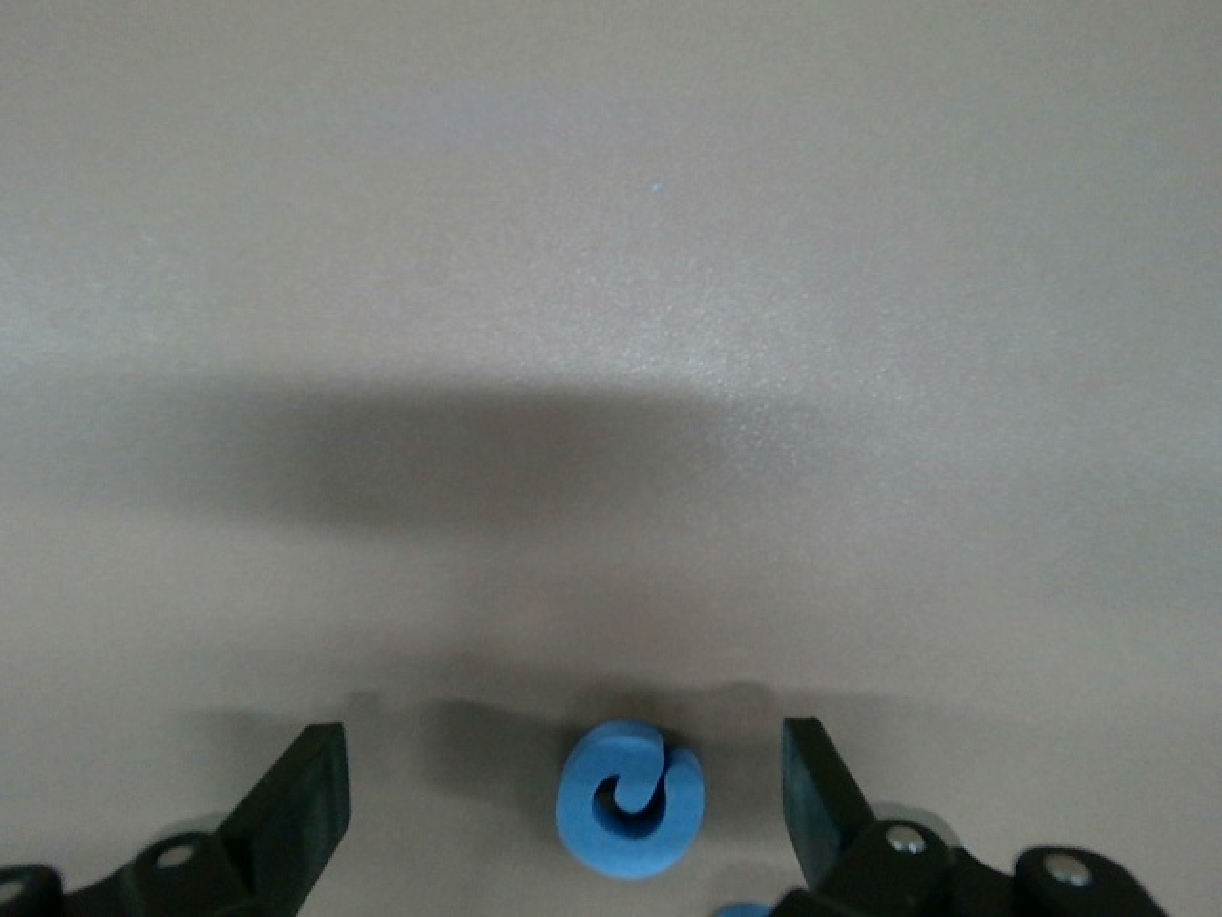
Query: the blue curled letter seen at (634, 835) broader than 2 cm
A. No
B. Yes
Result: B. Yes
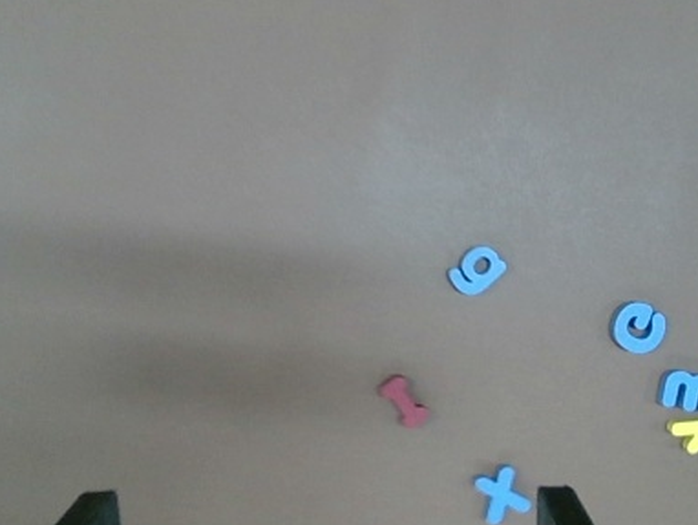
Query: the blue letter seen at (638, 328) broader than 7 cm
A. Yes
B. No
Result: B. No
